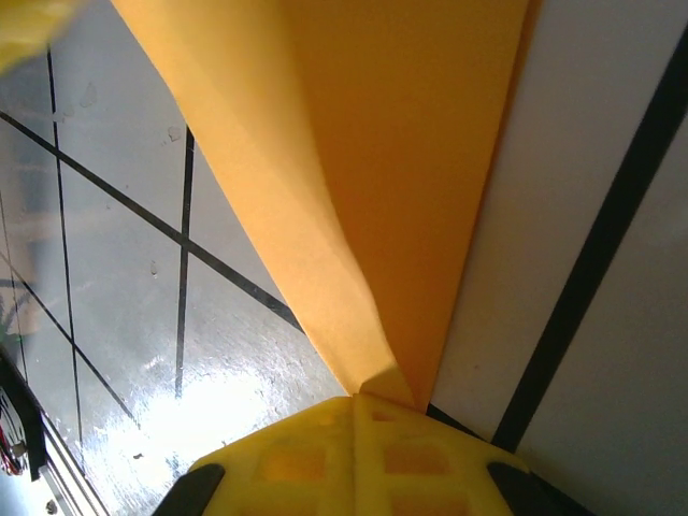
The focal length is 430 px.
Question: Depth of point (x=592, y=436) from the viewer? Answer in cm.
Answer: around 6.3 cm

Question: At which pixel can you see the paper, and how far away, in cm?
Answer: (x=409, y=161), 7.0 cm

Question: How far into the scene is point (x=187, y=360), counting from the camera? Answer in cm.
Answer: around 14.2 cm

